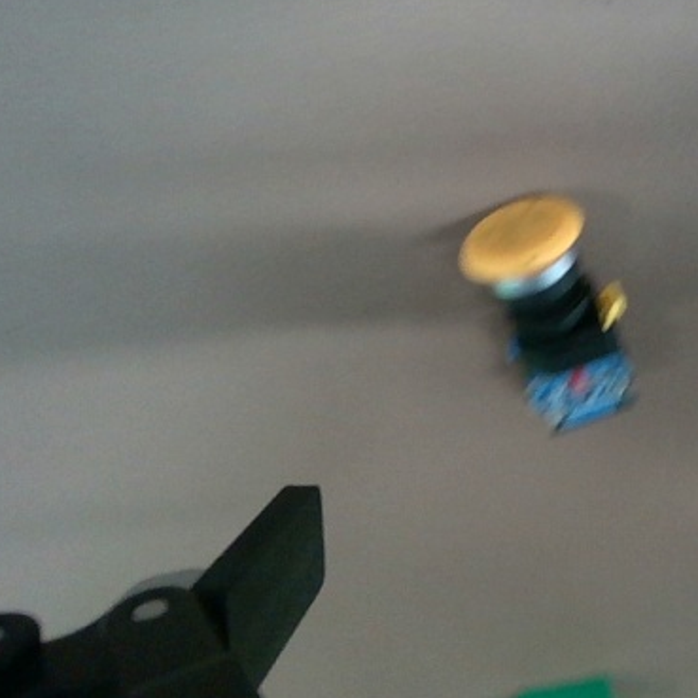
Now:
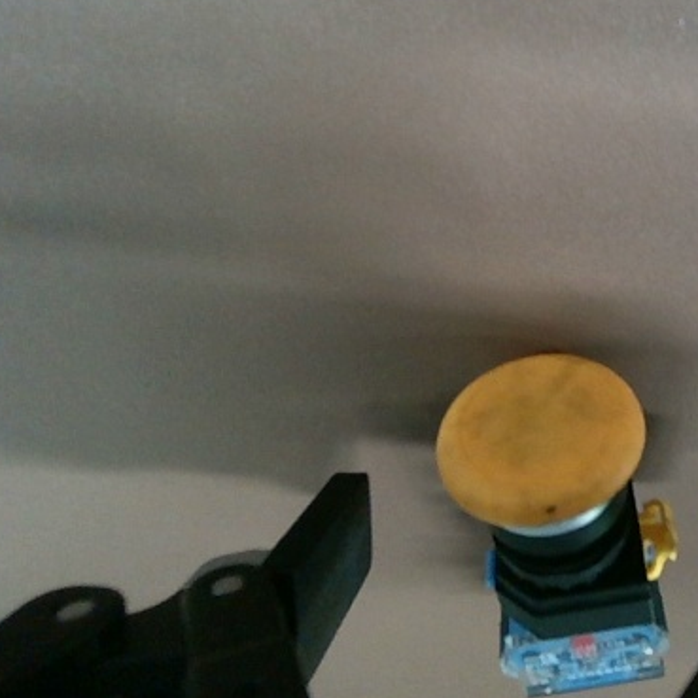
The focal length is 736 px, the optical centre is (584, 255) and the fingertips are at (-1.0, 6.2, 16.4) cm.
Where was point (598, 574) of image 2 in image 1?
[574, 325]
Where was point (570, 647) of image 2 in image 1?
[568, 384]
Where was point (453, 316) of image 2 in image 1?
[461, 186]
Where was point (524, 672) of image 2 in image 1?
[543, 414]
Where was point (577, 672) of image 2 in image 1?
[577, 410]
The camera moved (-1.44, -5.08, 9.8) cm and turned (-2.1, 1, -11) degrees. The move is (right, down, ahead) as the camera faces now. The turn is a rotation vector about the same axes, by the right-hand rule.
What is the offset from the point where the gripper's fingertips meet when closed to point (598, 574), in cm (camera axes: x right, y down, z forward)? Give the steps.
Match in image 1: (574, 325)
Lens distortion: small
Without the rotation = (574, 325) rotated by (2.1, -1, 11) degrees = (551, 294)
Shift in y = 294 - 574 = -280 px
Pixels from centre = 294 - 255 = 39 px
Depth = (focal length * move down - pixels from centre * move ahead) / shift = (736 * (-5.08) - 39 * 9.8) / (-280) = (-3738.88 - 382.2) / (-280) = -4121.08 / (-280) = 14.7 cm
Right of the camera = (x - centre x) * depth / focal length = (598 - 584) * 14.7 / 736 = 0.3 cm
Down from the camera = (y - centre y) * depth / focal length = (574 - 255) * 14.7 / 736 = 6.4 cm
From the fingertips = (right, down, depth) - fingertips = (0.3, 6.4, 14.7) - (-1.0, 6.2, 16.4) = (1.3, 0.2, -1.7) cm
Between the fingers? yes
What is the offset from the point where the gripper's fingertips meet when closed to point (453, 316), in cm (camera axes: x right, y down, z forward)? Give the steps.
Match in image 1: (461, 186)
Lens distortion: small
Without the rotation = (461, 186) rotated by (2.1, -1, 11) degrees = (465, 135)
Shift in y = 135 - 316 = -181 px
Pixels from centre = 135 - 255 = -120 px
Depth = (focal length * move down - pixels from centre * move ahead) / shift = (736 * (-5.08) - (-120) * 9.8) / (-181) = (-3738.88 - (-1176)) / (-181) = -2562.88 / (-181) = 14.2 cm
Right of the camera = (x - centre x) * depth / focal length = (453 - 584) * 14.2 / 736 = -2.5 cm
Down from the camera = (y - centre y) * depth / focal length = (316 - 255) * 14.2 / 736 = 1.2 cm
From the fingertips = (right, down, depth) - fingertips = (-2.5, 1.2, 14.2) - (-1.0, 6.2, 16.4) = (-1.5, -5.0, -2.2) cm
Between the fingers? no
